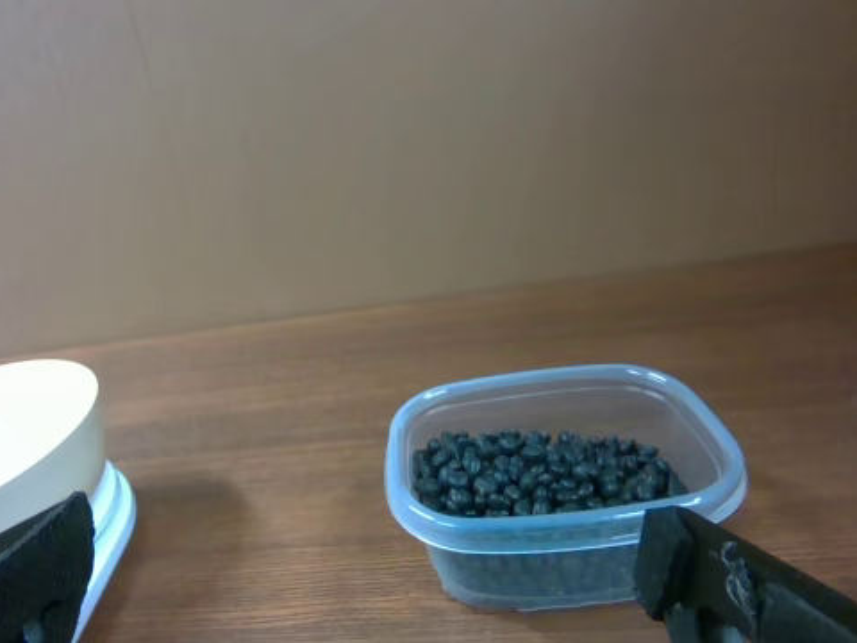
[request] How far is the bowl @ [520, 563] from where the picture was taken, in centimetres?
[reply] 25.5 centimetres.
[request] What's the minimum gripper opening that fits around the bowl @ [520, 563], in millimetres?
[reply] 152 millimetres.
